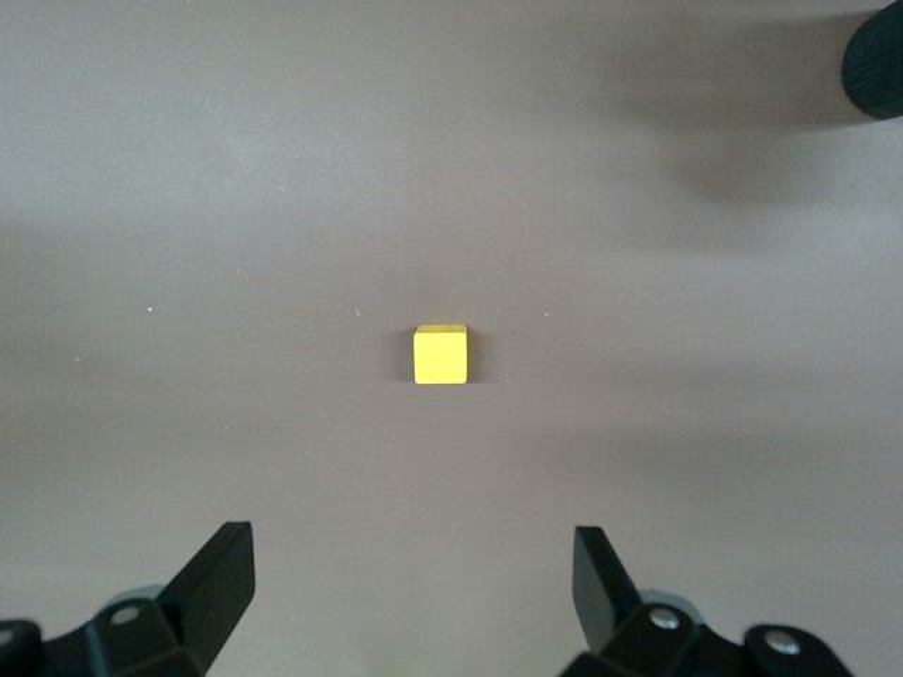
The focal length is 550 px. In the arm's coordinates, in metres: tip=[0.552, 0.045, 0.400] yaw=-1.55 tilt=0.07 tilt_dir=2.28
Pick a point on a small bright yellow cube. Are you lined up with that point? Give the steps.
Small bright yellow cube: pixel (440, 344)
Where the gripper would land: (459, 343)
Gap right in the image ≈ -0.017 m
Gap up in the image ≈ -0.001 m
Image right, in the arm's axes = (cos(yaw), sin(yaw)) = (cos(-1.55), sin(-1.55)) = (0.021, -1.000)
Image up, in the arm's axes = (-sin(yaw), cos(yaw)) = (1.000, 0.021)
Move = gap right × image right + gap up × image up = -0.017 × (0.021, -1.000) + (-0.001) × (1.000, 0.021) = (-0.001, 0.017) m
Target = tip + move = (0.552, 0.045) + (-0.001, 0.017) = (0.551, 0.062) m
Distance to move = √((-0.001)² + 0.017²) = 0.017 m
Lined up (within 0.02 m)? 0.017 < 0.02, so yes
